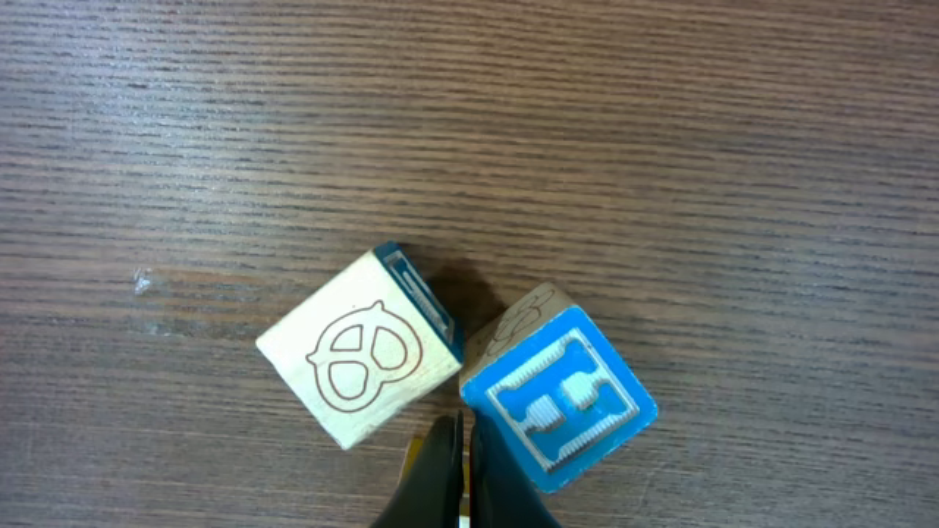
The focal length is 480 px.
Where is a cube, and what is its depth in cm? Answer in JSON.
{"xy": [363, 349], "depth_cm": 9.2}
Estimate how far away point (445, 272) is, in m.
0.122
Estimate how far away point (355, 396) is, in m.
0.094
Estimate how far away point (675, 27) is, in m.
0.115
